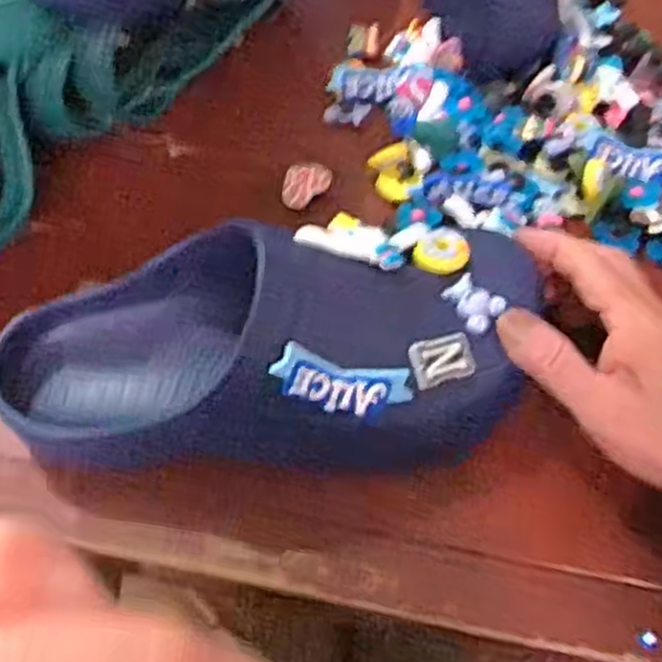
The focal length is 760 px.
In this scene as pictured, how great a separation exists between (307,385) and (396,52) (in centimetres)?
26.3

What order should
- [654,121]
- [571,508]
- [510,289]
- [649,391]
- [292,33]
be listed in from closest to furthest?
[649,391] → [571,508] → [510,289] → [654,121] → [292,33]

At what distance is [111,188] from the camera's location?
448 mm

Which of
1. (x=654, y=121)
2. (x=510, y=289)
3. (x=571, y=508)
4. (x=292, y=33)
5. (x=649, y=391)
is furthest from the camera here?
(x=292, y=33)

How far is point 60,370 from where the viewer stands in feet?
1.215

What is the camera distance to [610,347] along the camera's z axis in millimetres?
331

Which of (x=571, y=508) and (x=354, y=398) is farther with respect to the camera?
(x=571, y=508)

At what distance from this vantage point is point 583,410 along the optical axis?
1.071 ft

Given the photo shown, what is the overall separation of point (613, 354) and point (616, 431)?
0.033 m

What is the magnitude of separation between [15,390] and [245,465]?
119 mm

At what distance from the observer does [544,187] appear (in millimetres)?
438

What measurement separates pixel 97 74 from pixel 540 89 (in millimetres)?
249

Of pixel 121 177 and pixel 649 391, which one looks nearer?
pixel 649 391

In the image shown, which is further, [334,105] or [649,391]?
[334,105]

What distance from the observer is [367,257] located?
0.342m

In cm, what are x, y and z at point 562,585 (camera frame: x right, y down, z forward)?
(10.4, 11.6, 34.8)

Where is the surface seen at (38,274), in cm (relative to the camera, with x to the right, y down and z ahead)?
(-17.1, -3.3, 43.6)

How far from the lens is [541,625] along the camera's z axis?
0.339 meters

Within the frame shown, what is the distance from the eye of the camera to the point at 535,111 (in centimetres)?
44.4

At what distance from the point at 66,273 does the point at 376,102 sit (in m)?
0.212

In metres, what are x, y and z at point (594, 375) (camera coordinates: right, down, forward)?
(0.110, 0.019, 0.324)

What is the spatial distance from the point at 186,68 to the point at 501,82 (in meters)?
0.188

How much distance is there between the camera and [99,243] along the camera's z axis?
0.448 m
